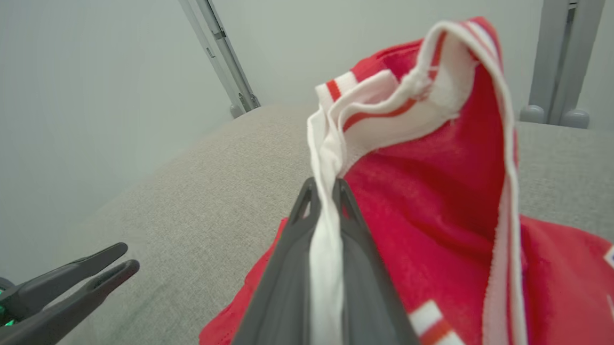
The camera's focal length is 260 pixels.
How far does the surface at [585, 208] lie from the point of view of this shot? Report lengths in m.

0.182

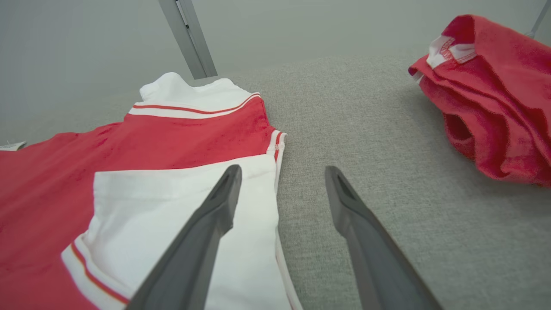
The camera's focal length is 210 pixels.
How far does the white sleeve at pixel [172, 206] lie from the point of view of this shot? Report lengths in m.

0.160

